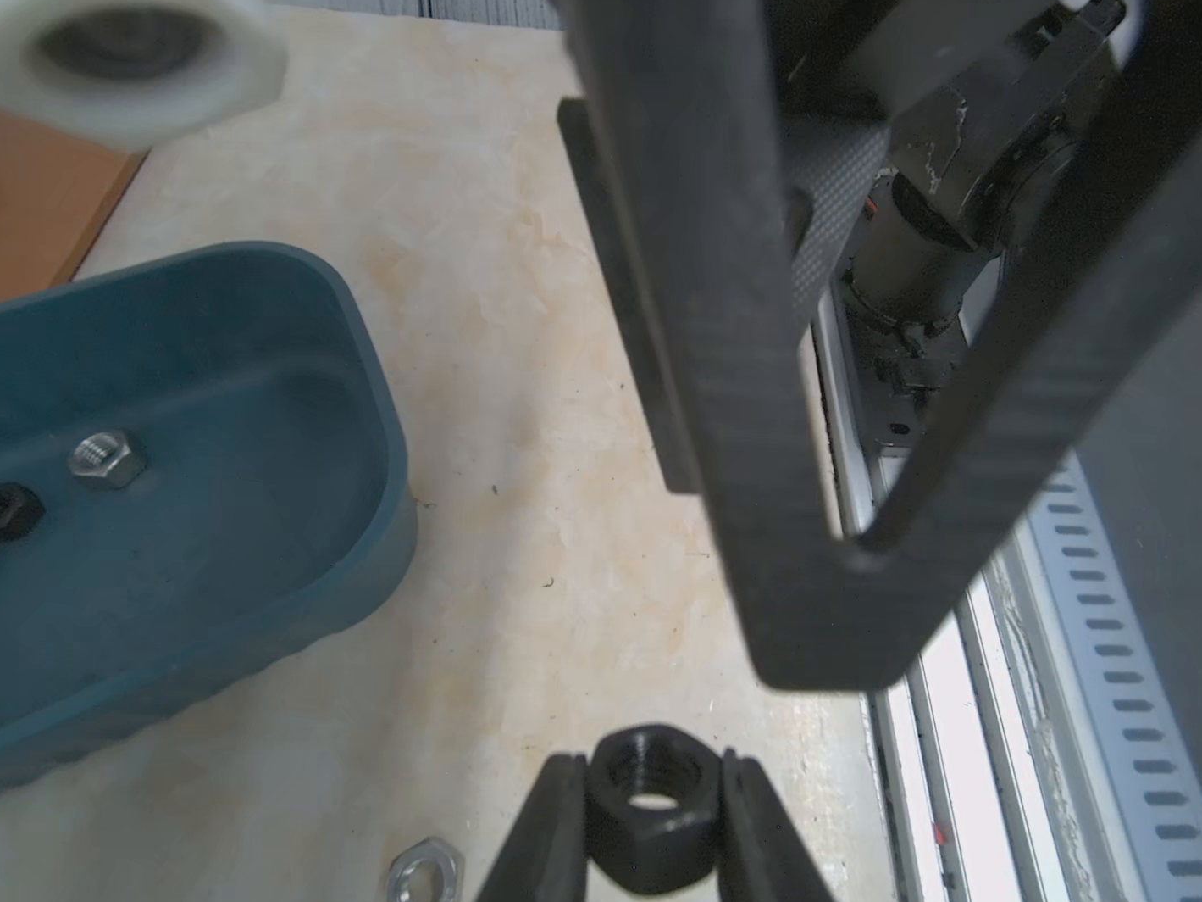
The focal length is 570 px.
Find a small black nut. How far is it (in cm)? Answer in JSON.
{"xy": [2, 511], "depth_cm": 23.7}
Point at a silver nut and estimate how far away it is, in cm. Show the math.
Location: (103, 462)
Endpoints: (83, 439), (128, 483)
Span in pixels = sqrt((128 - 83)^2 + (483 - 439)^2) = 63 px
True span: about 2.6 cm
Distance = focal length * true span / span in pixels = 570 * 2.6 / 63 = 23.5 cm
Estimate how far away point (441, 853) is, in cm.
19.5
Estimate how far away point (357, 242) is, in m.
0.332
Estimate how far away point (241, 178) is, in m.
0.348
